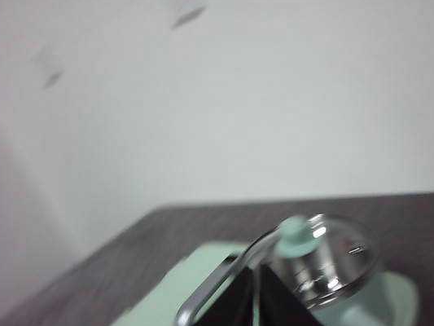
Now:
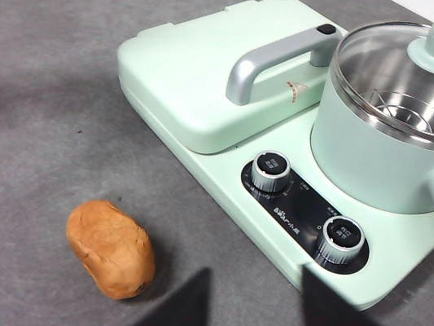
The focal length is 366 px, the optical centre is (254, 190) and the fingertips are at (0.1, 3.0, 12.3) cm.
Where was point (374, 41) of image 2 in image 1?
[257, 254]
